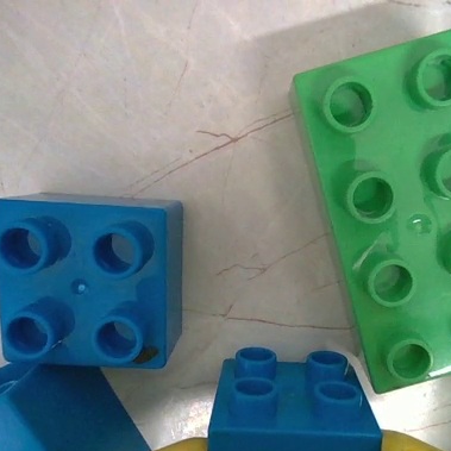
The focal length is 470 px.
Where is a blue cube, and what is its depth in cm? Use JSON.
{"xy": [26, 431], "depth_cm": 8.1}
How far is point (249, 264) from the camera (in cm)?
10.7
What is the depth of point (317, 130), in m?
0.082
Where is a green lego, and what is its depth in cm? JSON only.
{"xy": [392, 121], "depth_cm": 8.2}
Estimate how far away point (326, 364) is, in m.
0.099
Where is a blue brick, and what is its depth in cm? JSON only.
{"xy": [87, 264], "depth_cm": 8.6}
